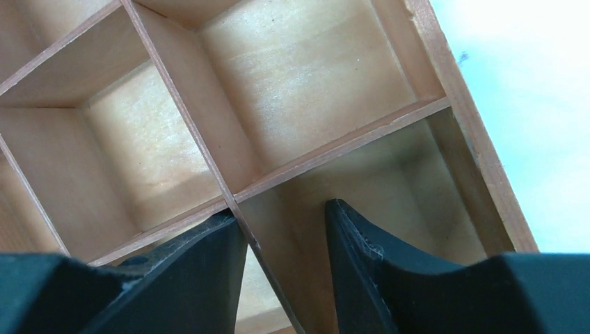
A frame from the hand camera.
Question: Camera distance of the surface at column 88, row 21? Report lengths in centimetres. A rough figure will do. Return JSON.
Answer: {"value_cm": 12}

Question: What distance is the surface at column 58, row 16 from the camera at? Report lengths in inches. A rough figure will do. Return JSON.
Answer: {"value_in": 6}

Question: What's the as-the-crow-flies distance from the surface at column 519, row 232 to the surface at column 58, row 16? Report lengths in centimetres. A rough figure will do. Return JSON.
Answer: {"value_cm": 24}

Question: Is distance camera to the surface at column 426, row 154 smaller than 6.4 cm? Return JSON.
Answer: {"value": false}

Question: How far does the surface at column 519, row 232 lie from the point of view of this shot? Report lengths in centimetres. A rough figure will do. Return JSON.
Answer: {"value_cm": 10}

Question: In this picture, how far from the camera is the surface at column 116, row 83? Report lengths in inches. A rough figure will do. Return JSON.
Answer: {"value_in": 7}

